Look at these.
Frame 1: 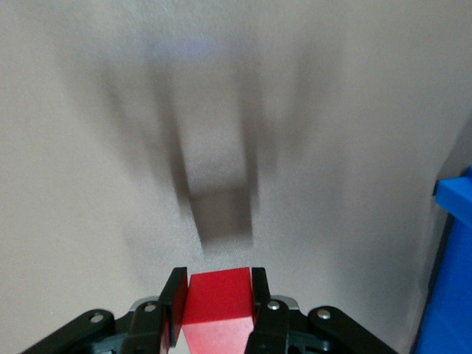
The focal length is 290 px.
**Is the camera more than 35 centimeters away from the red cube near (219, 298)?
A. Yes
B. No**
B.

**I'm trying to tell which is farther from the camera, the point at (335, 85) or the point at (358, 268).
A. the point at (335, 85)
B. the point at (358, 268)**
B.

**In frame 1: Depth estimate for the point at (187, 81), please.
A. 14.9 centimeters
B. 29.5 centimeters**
A.

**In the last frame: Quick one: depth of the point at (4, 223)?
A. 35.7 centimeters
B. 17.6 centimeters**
B.

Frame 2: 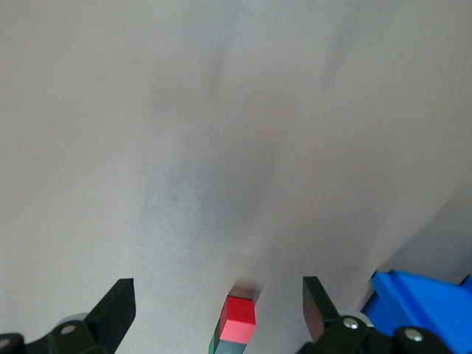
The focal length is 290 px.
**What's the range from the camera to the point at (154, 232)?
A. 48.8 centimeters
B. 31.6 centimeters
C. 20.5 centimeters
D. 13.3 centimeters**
B.

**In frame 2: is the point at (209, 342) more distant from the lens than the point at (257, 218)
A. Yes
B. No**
A.

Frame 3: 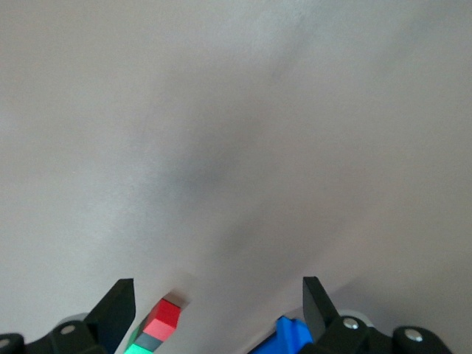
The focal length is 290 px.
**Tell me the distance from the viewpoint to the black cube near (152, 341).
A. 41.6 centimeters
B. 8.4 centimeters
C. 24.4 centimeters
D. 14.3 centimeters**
A.

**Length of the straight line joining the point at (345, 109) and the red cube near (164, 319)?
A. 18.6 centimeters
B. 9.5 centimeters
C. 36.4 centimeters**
C.

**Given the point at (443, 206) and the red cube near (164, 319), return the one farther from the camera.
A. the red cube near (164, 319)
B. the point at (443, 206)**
A.

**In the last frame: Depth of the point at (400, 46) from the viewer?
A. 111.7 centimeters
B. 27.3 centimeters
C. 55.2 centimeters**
B.

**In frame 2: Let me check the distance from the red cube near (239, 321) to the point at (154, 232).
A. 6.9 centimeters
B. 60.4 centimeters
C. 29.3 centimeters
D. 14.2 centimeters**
D.

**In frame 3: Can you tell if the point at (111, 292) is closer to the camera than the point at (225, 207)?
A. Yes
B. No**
A.

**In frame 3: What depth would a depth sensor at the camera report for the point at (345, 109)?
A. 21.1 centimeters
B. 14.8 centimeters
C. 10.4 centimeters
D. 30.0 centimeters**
D.

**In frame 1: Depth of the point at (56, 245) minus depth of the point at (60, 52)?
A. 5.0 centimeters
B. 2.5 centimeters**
A.

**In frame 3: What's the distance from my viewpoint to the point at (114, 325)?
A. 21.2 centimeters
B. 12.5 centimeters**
B.

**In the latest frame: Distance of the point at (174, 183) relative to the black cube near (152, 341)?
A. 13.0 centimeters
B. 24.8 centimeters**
B.

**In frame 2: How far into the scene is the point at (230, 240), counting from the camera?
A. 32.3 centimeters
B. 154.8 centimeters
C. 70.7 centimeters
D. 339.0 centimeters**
A.

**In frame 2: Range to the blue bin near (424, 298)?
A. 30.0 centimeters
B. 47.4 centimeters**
A.

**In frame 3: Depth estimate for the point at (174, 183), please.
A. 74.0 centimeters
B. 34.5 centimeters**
B.

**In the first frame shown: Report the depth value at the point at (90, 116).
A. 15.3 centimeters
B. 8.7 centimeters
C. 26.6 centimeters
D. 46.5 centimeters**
A.

